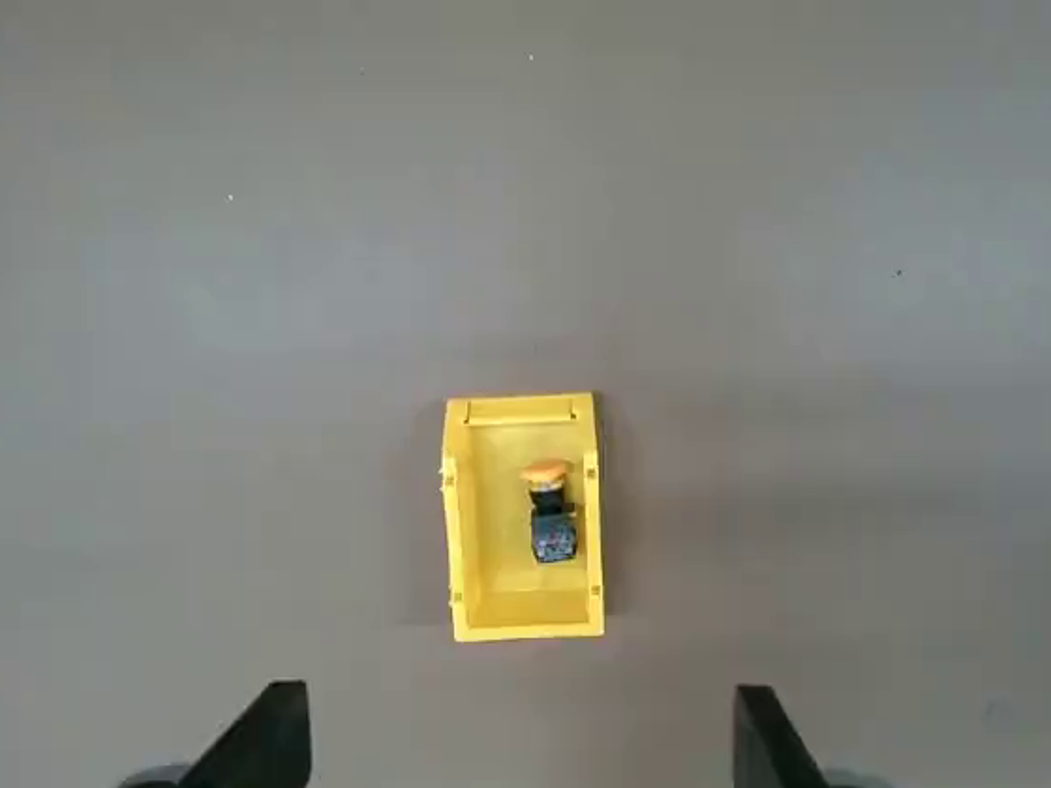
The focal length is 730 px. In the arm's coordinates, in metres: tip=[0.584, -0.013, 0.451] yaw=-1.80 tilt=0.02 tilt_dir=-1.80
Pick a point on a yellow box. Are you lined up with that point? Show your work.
Yellow box: pixel (460, 535)
Where the gripper would land: (550, 453)
Error right in the image: about -0.066 m
Error up in the image: about -0.055 m
Image right, in the arm's axes = (cos(yaw), sin(yaw)) = (cos(-1.80), sin(-1.80)) = (-0.227, -0.974)
Image up, in the arm's axes = (-sin(yaw), cos(yaw)) = (0.974, -0.227)
Move = error right * image right + error up * image up = -0.066 * (-0.227, -0.974) + (-0.055) * (0.974, -0.227) = (-0.039, 0.077) m
New position = tip + move = (0.584, -0.013) + (-0.039, 0.077) = (0.545, 0.064) m
Length of the move = sqrt((-0.039)^2 + 0.077^2) = 0.086 m
Lined up (within 0.02 m)? 0.086 >= 0.02, so no
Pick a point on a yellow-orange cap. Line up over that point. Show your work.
Yellow-orange cap: pixel (545, 471)
Where the gripper would land: (550, 453)
Error right in the image: about -0.004 m
Error up in the image: about -0.013 m
Image right, in the arm's axes = (cos(yaw), sin(yaw)) = (cos(-1.80), sin(-1.80)) = (-0.227, -0.974)
Image up, in the arm's axes = (-sin(yaw), cos(yaw)) = (0.974, -0.227)
Move = error right * image right + error up * image up = -0.004 * (-0.227, -0.974) + (-0.013) * (0.974, -0.227) = (-0.012, 0.007) m
New position = tip + move = (0.584, -0.013) + (-0.012, 0.007) = (0.572, -0.006) m
Length of the move = sqrt((-0.012)^2 + 0.007^2) = 0.014 m
Lined up to begin with (within 0.02 m)? 0.014 < 0.02, so yes
